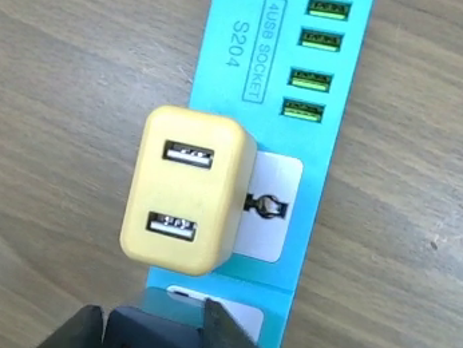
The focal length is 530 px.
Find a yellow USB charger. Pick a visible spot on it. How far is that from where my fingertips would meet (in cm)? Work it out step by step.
Where the fingertips would meet: at (152, 316), depth ~ 14.9 cm
Yellow USB charger: at (197, 155), depth ~ 12.8 cm
Forward = object depth - fingertip depth = 12.8 - 14.9 = -2.1 cm
Right of the fingertips ~ 1.2 cm
Down from the fingertips ~ -4.1 cm
Total distance = sqrt(forward**2 + right**2 + down**2) = sqrt((-2.1)**2 + 1.2**2 + (-4.1)**2) = 4.8 cm
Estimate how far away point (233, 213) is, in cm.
13.5
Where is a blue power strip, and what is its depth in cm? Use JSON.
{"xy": [289, 10], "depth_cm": 16.2}
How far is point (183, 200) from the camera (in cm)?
13.0
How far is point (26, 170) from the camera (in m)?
0.220
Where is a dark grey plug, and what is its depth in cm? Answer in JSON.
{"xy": [151, 337], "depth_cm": 14.5}
